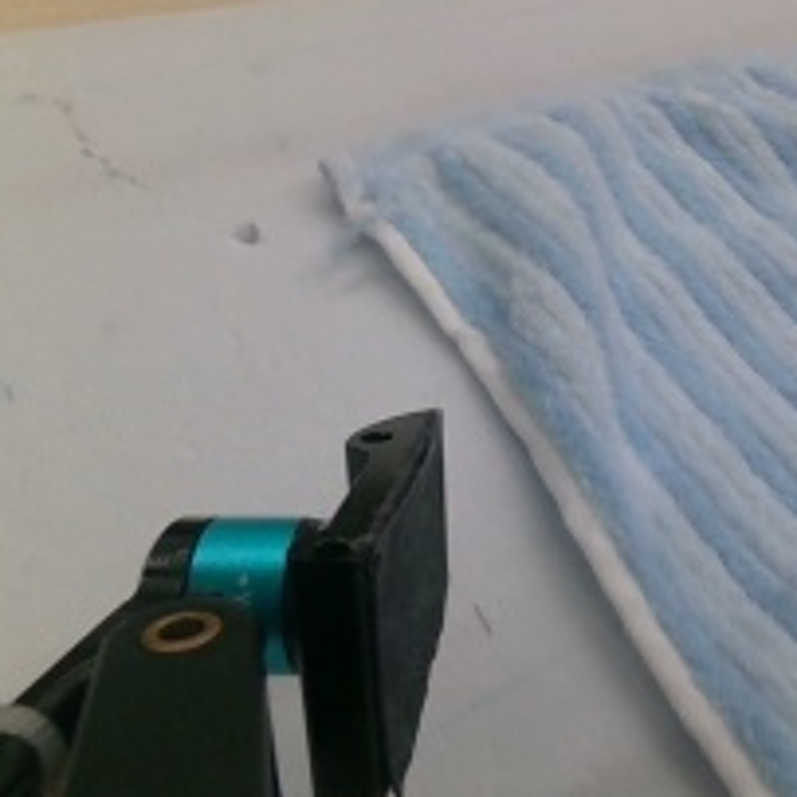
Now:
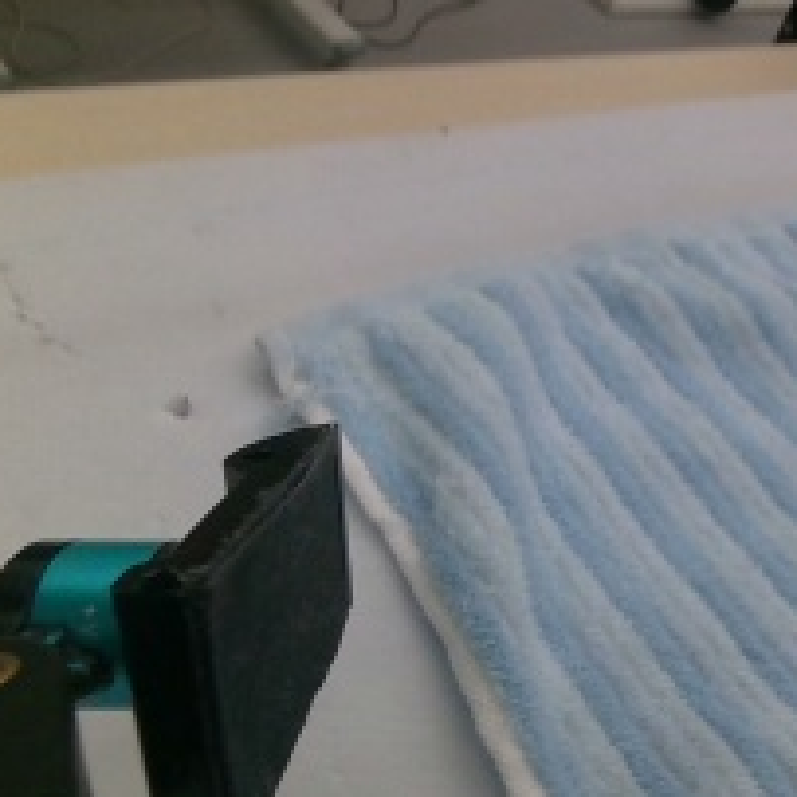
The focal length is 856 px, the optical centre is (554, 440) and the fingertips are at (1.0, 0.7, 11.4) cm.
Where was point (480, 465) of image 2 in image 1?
[556, 271]
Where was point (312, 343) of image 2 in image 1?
[377, 169]
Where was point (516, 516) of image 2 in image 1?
[596, 321]
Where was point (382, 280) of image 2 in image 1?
[446, 109]
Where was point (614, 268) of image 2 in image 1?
[687, 94]
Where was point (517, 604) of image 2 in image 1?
[600, 405]
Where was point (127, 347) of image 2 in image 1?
[192, 179]
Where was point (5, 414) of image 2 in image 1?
[79, 242]
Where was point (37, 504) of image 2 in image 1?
[116, 323]
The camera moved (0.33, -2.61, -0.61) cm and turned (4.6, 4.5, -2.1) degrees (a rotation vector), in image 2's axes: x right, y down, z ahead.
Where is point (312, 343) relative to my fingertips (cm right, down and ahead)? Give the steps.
Same point in image 1: (377, 169)
Lens distortion: small
With the camera's turn undone = (377, 169) rotated by (-4.6, -4.5, 2.1) degrees = (319, 231)
Parallax in y = 231 - 343 = -112 px
Pixels from centre = 231 - 440 = -209 px
Depth = (focal length * move down - pixels from centre * move ahead) / parallax = (856 * (-2.61) - (-209) * (-0.61)) / (-112) = (-2234.16 - 127.49) / (-112) = -2361.65 / (-112) = 21.1 cm
Right of the camera = (x - centre x) * depth / focal length = (312 - 554) * 21.1 / 856 = -6.0 cm
Down from the camera = (y - centre y) * depth / focal length = (343 - 440) * 21.1 / 856 = -2.4 cm
From the fingertips = (right, down, depth) - fingertips = (-6.0, -2.4, 21.1) - (1.0, 0.7, 11.4) = (-7.0, -3.1, 9.7) cm
Between the fingers? no
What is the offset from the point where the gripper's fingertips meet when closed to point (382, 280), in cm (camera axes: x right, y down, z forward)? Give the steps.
Same point in image 1: (446, 109)
Lens distortion: small
With the camera's turn undone = (446, 109) rotated by (-4.6, -4.5, 2.1) degrees = (392, 177)
Parallax in y = 177 - 280 = -103 px
Pixels from centre = 177 - 440 = -263 px
Depth = (focal length * move down - pixels from centre * move ahead) / parallax = (856 * (-2.61) - (-263) * (-0.61)) / (-103) = (-2234.16 - 160.43) / (-103) = -2394.59 / (-103) = 23.2 cm
Right of the camera = (x - centre x) * depth / focal length = (382 - 554) * 23.2 / 856 = -4.7 cm
Down from the camera = (y - centre y) * depth / focal length = (280 - 440) * 23.2 / 856 = -4.3 cm
From the fingertips = (right, down, depth) - fingertips = (-4.7, -4.3, 23.2) - (1.0, 0.7, 11.4) = (-5.7, -5.0, 11.8) cm
Between the fingers? no
